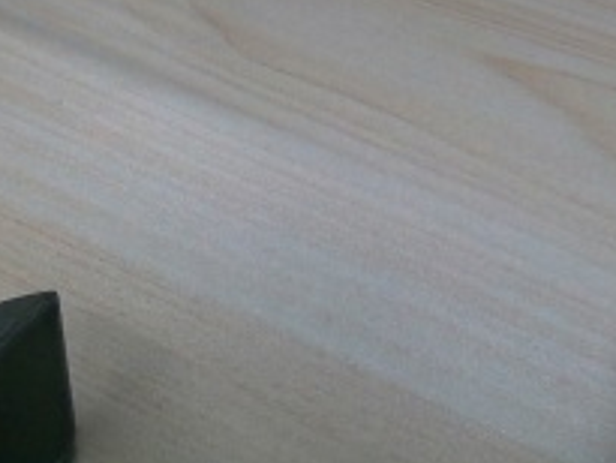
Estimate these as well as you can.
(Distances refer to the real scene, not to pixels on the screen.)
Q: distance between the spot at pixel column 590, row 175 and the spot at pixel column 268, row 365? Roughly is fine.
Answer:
7 centimetres
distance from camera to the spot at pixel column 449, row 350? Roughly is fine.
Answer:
10 centimetres
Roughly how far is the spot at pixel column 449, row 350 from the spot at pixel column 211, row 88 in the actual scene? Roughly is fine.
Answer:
7 centimetres
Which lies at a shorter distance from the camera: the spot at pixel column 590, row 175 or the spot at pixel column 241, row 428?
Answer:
The spot at pixel column 241, row 428
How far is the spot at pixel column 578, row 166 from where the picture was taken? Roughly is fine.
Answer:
12 centimetres
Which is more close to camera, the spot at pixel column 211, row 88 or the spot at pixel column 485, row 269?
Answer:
The spot at pixel column 485, row 269
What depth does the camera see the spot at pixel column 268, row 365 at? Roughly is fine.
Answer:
10 centimetres
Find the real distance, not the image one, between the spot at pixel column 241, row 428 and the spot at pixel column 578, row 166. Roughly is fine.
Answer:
8 centimetres
